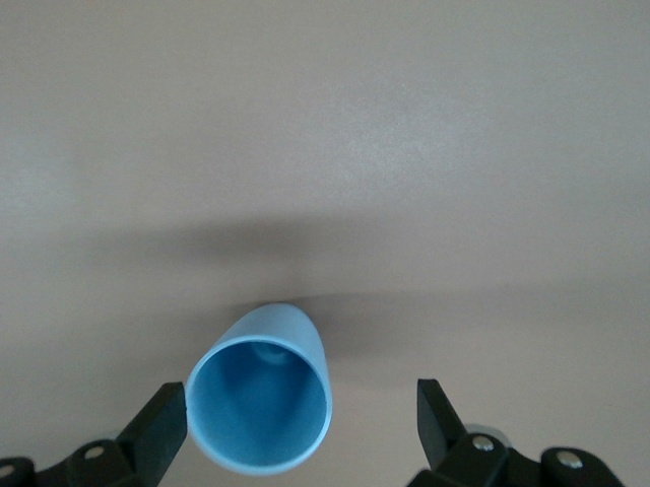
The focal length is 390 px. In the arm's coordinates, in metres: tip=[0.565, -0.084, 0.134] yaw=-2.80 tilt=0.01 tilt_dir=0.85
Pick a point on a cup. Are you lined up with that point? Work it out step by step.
Cup: at (258, 395)
Going straight down, the gripper lands at: (306, 349)
Offset right in the picture ≈ -0.037 m
Offset up in the picture ≈ -0.055 m
Picture right, in the arm's axes = (cos(yaw), sin(yaw)) = (cos(-2.80), sin(-2.80)) = (-0.942, -0.335)
Picture up, in the arm's axes = (-sin(yaw), cos(yaw)) = (0.335, -0.942)
Move = offset right * picture right + offset up * picture up = -0.037 * (-0.942, -0.335) + (-0.055) * (0.335, -0.942) = (0.016, 0.064) m
Goal = tip + move = (0.565, -0.084) + (0.016, 0.064) = (0.581, -0.020) m
Length of the move = sqrt(0.016^2 + 0.064^2) = 0.066 m
Lined up (within 0.02 m)? 0.066 >= 0.02, so no
